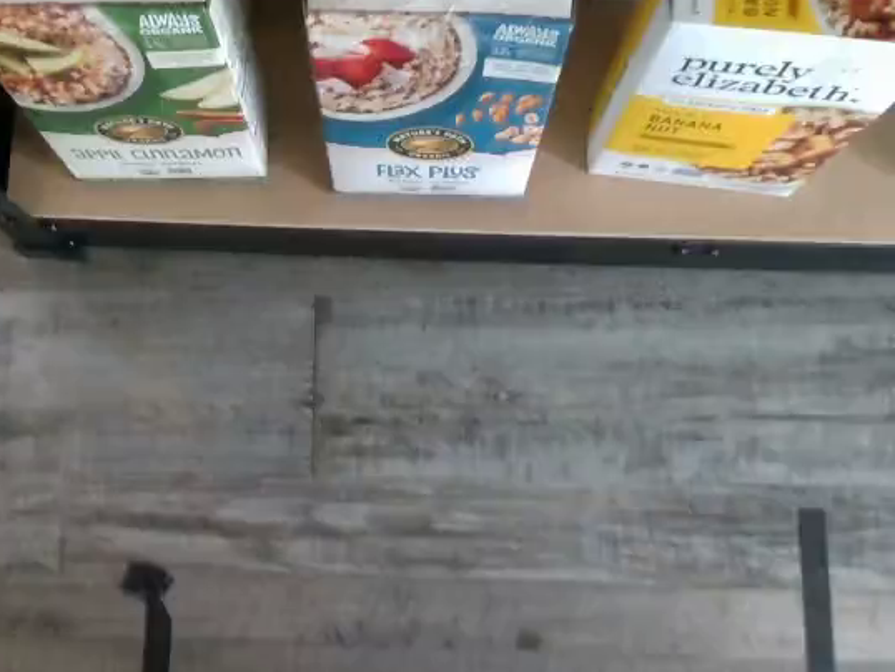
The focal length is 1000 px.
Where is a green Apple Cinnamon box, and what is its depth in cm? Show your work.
Position in the image: (138, 88)
Endpoints: (0, 83), (257, 83)
Apparent size = 257 − 0 = 257 px
Real size ≈ 14.0 cm
Distance from the camera = focal length × real size ÷ apparent size = 1000 × 14.0 ÷ 257 = 54.5 cm
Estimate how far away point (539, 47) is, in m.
0.479
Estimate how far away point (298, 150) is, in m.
0.667
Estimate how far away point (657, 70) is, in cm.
50.8
